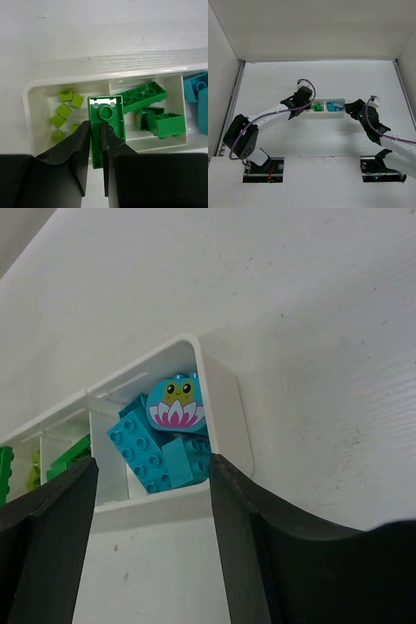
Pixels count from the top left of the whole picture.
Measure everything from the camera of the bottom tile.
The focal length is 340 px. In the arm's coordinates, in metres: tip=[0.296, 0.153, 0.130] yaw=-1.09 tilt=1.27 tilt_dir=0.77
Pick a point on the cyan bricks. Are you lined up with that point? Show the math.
Cyan bricks: at (158, 442)
Spot straight below the gripper: (270, 480)
Gap right in the image: about -0.068 m
Gap up in the image: about 0.031 m
Image right, in the arm's axes = (cos(yaw), sin(yaw)) = (cos(-1.09), sin(-1.09)) = (0.462, -0.887)
Image up, in the arm's axes = (-sin(yaw), cos(yaw)) = (0.887, 0.462)
Move = gap right * image right + gap up * image up = -0.068 * (0.462, -0.887) + 0.031 * (0.887, 0.462) = (-0.004, 0.075) m
Target = tip + move = (0.296, 0.153) + (-0.004, 0.075) = (0.292, 0.228) m
Distance to move = sqrt((-0.004)^2 + 0.075^2) = 0.075 m
Lined up (within 0.02 m)? 0.075 >= 0.02, so no
